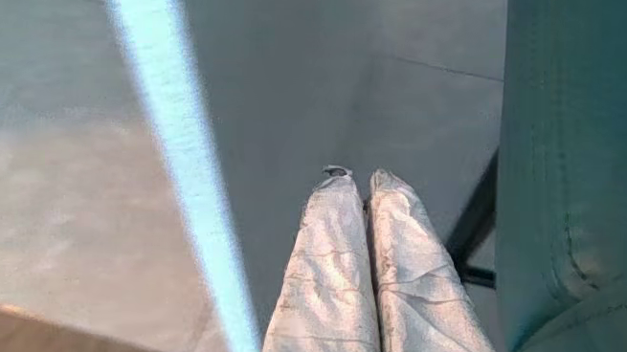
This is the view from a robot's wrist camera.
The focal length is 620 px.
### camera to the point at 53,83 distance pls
Around 43.2 inches.

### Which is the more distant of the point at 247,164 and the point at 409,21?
The point at 409,21.

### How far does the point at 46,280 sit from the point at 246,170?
Around 18.6 inches.

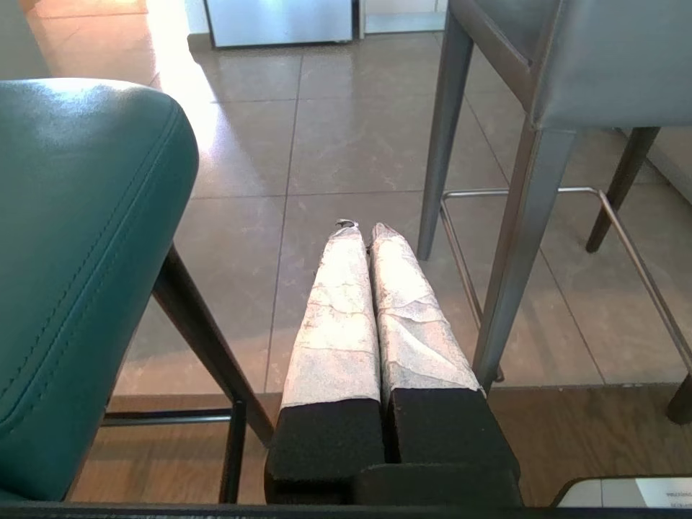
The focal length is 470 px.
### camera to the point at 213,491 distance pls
Around 28.2 inches.

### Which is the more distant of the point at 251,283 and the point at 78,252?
The point at 251,283.

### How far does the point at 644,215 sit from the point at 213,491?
Around 45.3 inches.

